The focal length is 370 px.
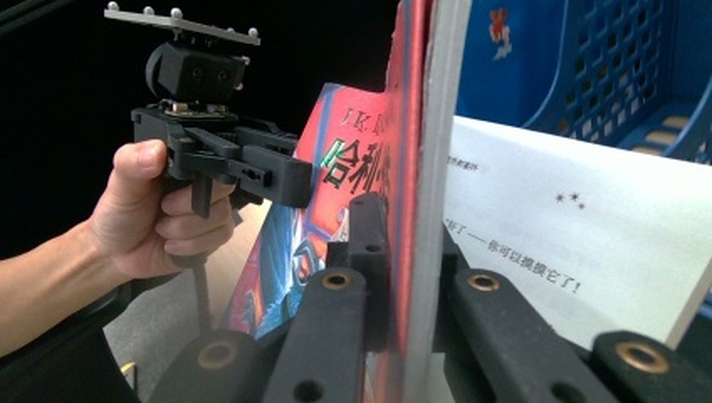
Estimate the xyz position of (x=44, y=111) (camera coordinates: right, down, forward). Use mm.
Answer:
(-843, -242, 983)

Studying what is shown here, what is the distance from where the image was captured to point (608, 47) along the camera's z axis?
0.267m

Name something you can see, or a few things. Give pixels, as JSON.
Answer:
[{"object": "white pages", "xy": [580, 244]}]

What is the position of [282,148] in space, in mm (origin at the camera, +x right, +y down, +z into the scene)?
(-47, -34, 237)

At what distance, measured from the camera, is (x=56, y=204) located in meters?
1.108

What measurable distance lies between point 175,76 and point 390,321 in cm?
21.2

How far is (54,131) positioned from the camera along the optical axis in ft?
3.324

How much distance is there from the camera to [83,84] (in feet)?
3.219

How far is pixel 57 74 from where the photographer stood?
0.955 meters

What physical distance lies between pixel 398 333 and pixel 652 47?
35.1 cm

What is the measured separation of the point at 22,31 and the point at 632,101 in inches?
49.32

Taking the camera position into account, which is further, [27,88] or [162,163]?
[27,88]

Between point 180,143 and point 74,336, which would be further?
point 74,336

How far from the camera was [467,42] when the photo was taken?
261 millimetres

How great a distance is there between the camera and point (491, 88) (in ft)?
0.934

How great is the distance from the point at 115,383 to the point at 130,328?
1.504 m

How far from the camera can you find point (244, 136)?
9.54 inches

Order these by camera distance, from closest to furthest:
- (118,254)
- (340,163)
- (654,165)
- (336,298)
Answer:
(336,298), (654,165), (340,163), (118,254)
